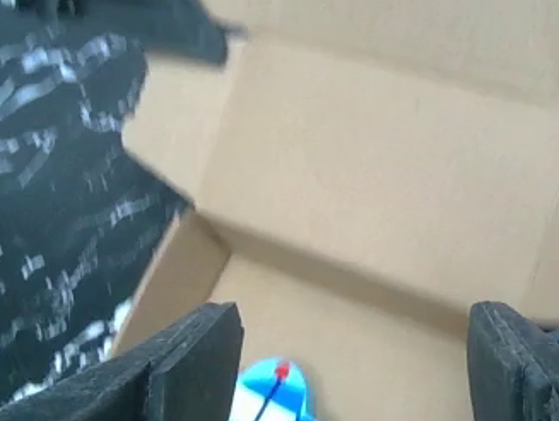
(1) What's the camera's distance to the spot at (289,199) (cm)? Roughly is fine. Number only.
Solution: 32
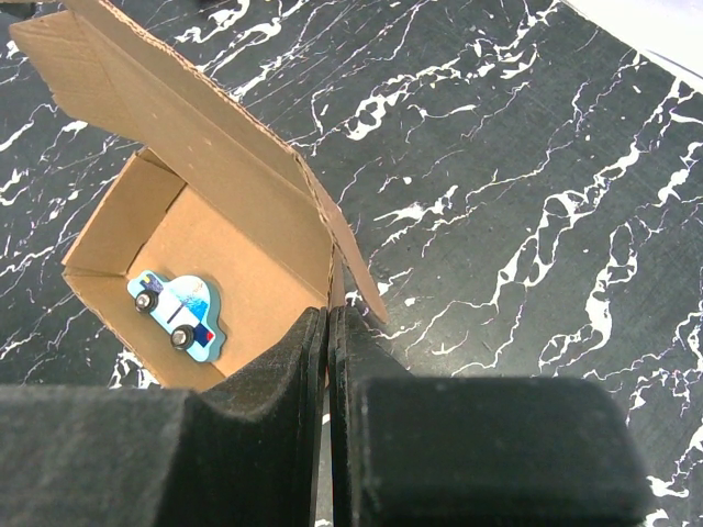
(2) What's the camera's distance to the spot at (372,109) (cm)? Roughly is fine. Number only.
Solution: 34
